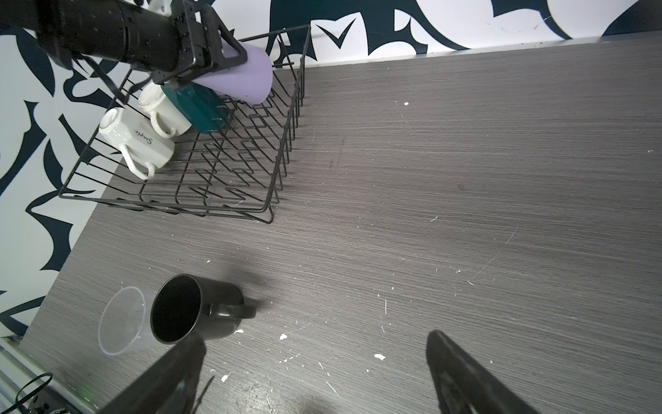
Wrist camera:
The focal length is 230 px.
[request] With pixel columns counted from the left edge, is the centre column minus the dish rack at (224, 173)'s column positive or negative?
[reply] positive
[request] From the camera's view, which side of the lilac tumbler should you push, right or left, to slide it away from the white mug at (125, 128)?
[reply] left
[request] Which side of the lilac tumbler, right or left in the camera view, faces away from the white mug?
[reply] right
